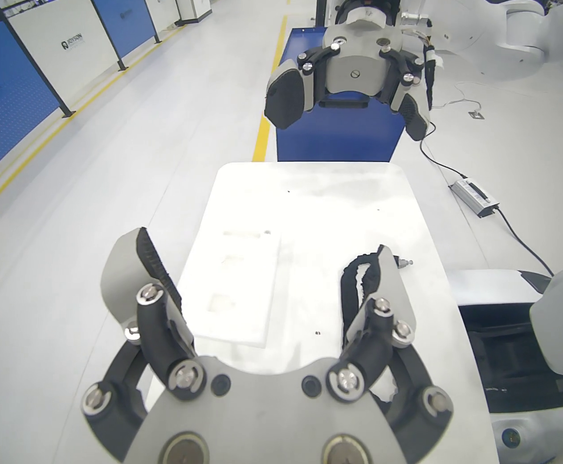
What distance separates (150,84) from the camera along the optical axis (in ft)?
8.90

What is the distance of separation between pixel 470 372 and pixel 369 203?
424mm

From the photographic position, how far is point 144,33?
350.3cm

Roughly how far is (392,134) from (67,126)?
3.41m

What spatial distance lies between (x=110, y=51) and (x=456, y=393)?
486.6cm

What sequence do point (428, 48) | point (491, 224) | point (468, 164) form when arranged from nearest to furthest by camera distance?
1. point (428, 48)
2. point (491, 224)
3. point (468, 164)

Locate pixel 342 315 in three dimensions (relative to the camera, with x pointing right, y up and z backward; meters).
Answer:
(0.124, -0.171, -0.436)

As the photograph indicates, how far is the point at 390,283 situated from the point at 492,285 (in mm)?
938

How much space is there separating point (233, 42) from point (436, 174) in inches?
153.99

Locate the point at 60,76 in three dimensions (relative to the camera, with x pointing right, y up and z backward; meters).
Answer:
(-2.691, 1.919, -2.213)

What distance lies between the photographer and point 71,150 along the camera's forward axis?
190.5 cm

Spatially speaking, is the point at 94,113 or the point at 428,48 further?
the point at 94,113

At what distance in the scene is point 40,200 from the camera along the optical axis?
1521 mm

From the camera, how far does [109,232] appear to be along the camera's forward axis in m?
1.31

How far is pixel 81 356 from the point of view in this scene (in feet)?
2.98

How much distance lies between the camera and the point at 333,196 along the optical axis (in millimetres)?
632

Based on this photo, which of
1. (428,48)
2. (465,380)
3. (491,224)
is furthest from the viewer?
(491,224)

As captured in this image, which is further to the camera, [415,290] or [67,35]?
[67,35]

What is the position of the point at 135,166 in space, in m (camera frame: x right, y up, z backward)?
(-1.233, 0.557, -1.701)

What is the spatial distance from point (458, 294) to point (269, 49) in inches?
156.80

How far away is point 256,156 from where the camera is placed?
1.72m

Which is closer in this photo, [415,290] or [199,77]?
[415,290]

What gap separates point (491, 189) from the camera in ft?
4.85
